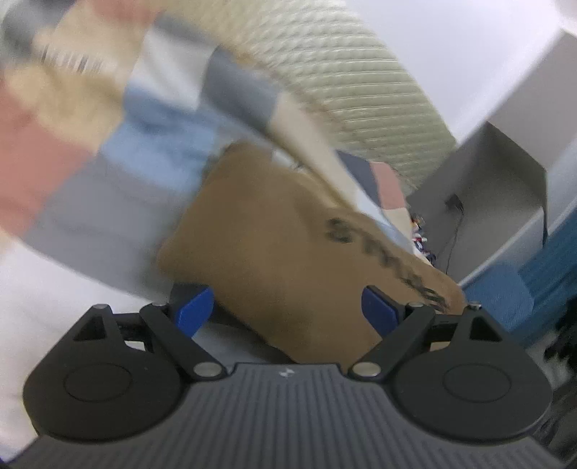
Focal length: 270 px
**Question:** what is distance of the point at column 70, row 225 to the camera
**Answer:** roughly 209 mm

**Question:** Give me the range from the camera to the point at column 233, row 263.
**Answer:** roughly 209 mm

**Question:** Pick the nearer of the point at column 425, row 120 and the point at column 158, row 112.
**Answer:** the point at column 158, row 112

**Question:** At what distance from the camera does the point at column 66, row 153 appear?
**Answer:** roughly 243 mm

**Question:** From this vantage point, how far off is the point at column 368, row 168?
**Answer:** roughly 776 mm

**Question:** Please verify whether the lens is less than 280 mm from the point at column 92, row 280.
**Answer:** yes

